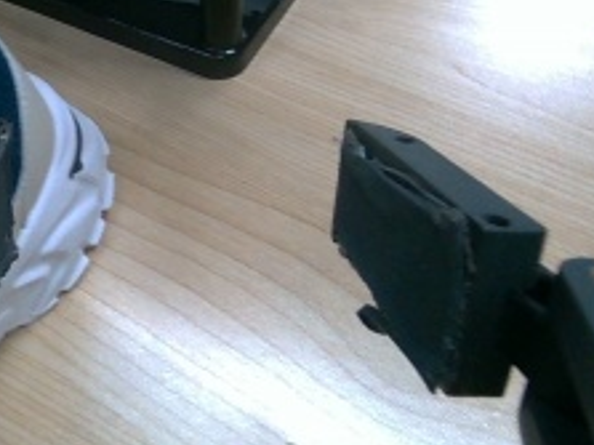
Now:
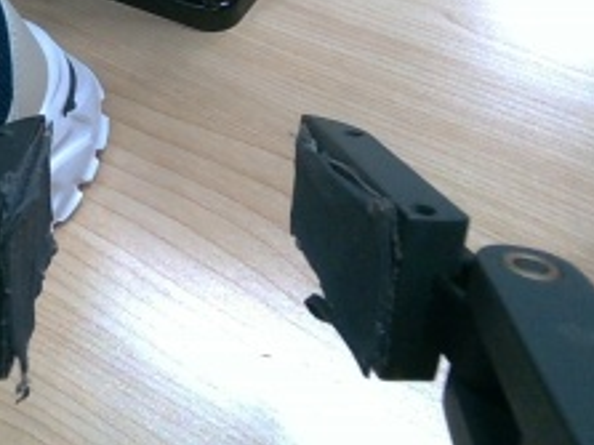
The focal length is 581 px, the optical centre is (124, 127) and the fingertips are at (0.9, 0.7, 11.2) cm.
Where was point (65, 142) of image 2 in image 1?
[72, 206]
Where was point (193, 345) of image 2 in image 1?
[210, 430]
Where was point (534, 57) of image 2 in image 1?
[546, 114]
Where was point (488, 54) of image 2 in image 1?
[501, 110]
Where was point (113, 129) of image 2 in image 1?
[118, 185]
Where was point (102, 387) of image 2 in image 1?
out of view
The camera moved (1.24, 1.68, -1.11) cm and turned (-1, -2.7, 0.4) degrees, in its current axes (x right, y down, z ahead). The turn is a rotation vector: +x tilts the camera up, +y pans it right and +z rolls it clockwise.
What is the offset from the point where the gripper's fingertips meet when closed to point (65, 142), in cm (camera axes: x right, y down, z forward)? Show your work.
Same point in image 1: (72, 206)
Lens distortion: small
With the camera's turn undone = (72, 206) rotated by (1, 2.7, -0.4) degrees = (100, 196)
Parallax in y = 196 - 142 = 54 px
Pixels from centre = 196 - 127 = 69 px
Depth = (focal length · move down - pixels from centre · move ahead) / parallax = (581 · 1.68 - 69 · (-1.11)) / 54 = (976.08 - (-76.59)) / 54 = 1052.67 / 54 = 19.5 cm
Right of the camera = (x - centre x) · depth / focal length = (65 - 124) · 19.5 / 581 = -2.0 cm
Down from the camera = (y - centre y) · depth / focal length = (142 - 127) · 19.5 / 581 = 0.5 cm
Offset = (right, down, depth) - fingertips = (-2.0, 0.5, 19.5) - (0.9, 0.7, 11.2) = (-2.9, -0.2, 8.3) cm
Is that point where the fingertips would close? no
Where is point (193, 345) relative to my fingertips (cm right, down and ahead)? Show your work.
Same point in image 1: (210, 430)
Lens distortion: small
With the camera's turn undone = (210, 430) rotated by (1, 2.7, -0.4) degrees = (239, 419)
Parallax in y = 419 - 345 = 74 px
Pixels from centre = 419 - 127 = 292 px
Depth = (focal length · move down - pixels from centre · move ahead) / parallax = (581 · 1.68 - 292 · (-1.11)) / 74 = (976.08 - (-324.12)) / 74 = 1300.2 / 74 = 17.6 cm
Right of the camera = (x - centre x) · depth / focal length = (193 - 124) · 17.6 / 581 = 2.1 cm
Down from the camera = (y - centre y) · depth / focal length = (345 - 127) · 17.6 / 581 = 6.6 cm
Offset = (right, down, depth) - fingertips = (2.1, 6.6, 17.6) - (0.9, 0.7, 11.2) = (1.2, 5.9, 6.4) cm
Is that point where the fingertips would close? no
